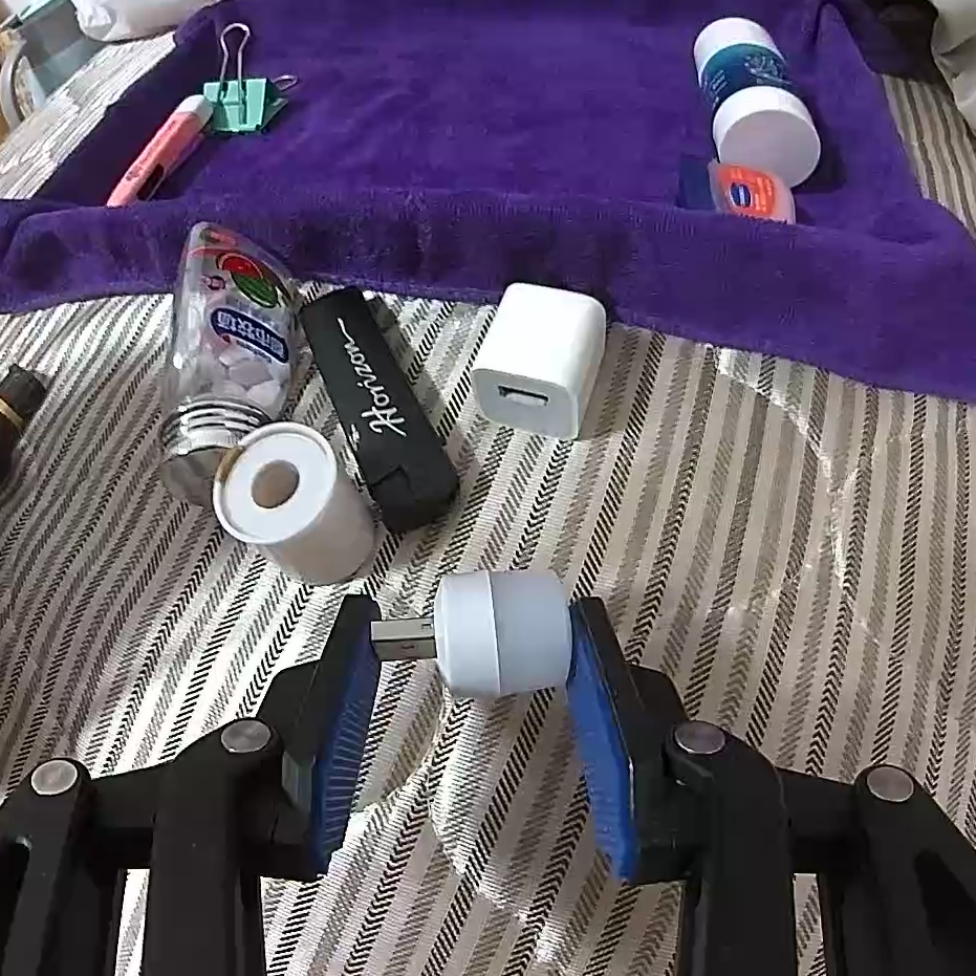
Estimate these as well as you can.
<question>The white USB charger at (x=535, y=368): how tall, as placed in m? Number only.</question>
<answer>0.024</answer>
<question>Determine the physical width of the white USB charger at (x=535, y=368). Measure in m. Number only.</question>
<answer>0.028</answer>
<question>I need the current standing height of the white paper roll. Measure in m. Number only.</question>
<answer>0.029</answer>
